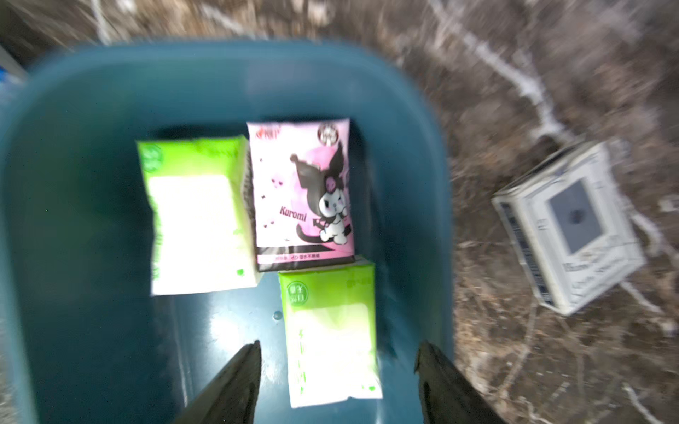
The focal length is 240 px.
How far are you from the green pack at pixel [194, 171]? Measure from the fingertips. 0.099 m
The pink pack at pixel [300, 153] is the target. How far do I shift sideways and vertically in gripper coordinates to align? left 0.019 m, up 0.061 m
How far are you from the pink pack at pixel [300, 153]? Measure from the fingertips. 0.086 m
